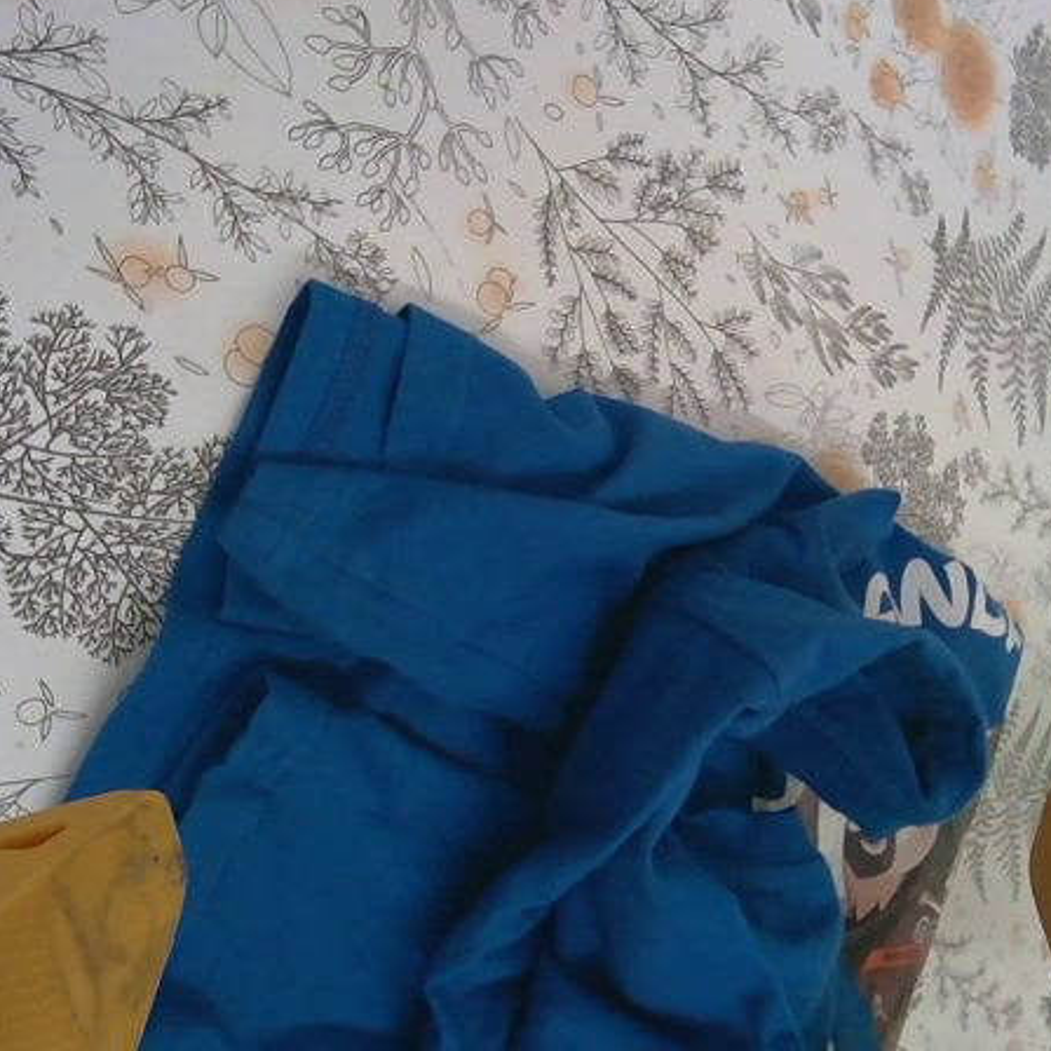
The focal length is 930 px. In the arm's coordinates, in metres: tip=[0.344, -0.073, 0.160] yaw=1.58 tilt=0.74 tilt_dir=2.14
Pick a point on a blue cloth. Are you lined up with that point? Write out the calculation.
Blue cloth: pixel (498, 646)
Where the gripper would land, going straight down: (220, 615)
Gap right in the image ≈ 0.067 m
Gap up in the image ≈ -0.017 m
Image right, in the arm's axes = (cos(yaw), sin(yaw)) = (cos(1.58), sin(1.58)) = (-0.009, 1.000)
Image up, in the arm's axes = (-sin(yaw), cos(yaw)) = (-1.000, -0.009)
Move = gap right × image right + gap up × image up = 0.067 × (-0.009, 1.000) + (-0.017) × (-1.000, -0.009) = (0.016, 0.067) m
New position = tip + move = (0.344, -0.073) + (0.016, 0.067) = (0.360, -0.006) m
Distance to move = √(0.016² + 0.067²) = 0.069 m
Lined up (within 0.02 m)? 0.069 ≥ 0.02, so no
